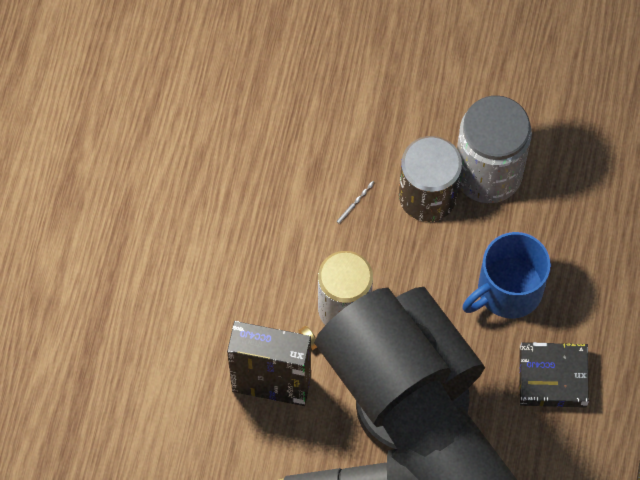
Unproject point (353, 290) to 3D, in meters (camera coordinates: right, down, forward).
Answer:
(0.040, 0.060, 2.619)

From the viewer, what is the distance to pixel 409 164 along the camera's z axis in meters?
2.690

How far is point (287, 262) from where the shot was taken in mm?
2761

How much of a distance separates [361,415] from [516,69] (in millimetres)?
520

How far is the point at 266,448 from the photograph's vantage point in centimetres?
267.5

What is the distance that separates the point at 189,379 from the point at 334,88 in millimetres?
433

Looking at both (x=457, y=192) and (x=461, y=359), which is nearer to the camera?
(x=461, y=359)

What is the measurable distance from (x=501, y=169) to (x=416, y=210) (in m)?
0.131

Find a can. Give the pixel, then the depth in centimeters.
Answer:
[429, 178], 268.3 centimeters

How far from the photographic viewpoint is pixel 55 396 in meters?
2.698

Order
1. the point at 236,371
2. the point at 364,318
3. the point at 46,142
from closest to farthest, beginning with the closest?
1. the point at 364,318
2. the point at 236,371
3. the point at 46,142

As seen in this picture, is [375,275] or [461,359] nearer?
[461,359]

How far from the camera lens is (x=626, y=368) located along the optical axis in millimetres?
2712

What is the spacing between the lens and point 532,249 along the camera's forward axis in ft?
8.886

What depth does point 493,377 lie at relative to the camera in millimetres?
2707

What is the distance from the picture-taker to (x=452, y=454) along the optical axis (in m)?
2.386

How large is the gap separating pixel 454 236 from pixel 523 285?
0.108 metres

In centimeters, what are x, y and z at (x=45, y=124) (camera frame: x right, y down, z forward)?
(-35.3, -14.9, 282.9)
